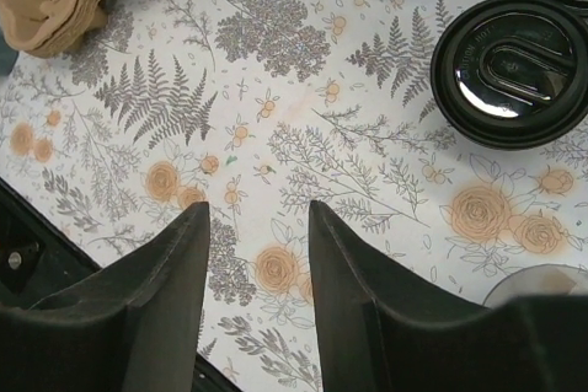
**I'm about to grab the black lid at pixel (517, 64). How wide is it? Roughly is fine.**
About 9 cm.

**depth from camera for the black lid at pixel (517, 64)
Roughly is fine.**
About 26 cm.

